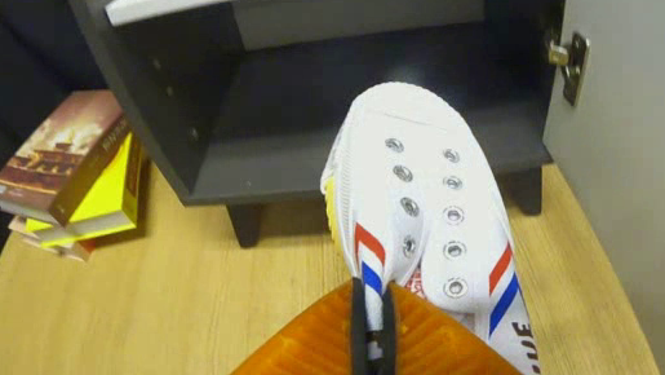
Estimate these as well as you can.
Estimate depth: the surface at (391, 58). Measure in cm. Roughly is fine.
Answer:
51 centimeters
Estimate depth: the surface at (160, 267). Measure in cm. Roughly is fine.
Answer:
48 centimeters
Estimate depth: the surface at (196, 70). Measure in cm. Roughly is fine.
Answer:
42 centimeters
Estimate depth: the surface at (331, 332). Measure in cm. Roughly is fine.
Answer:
12 centimeters
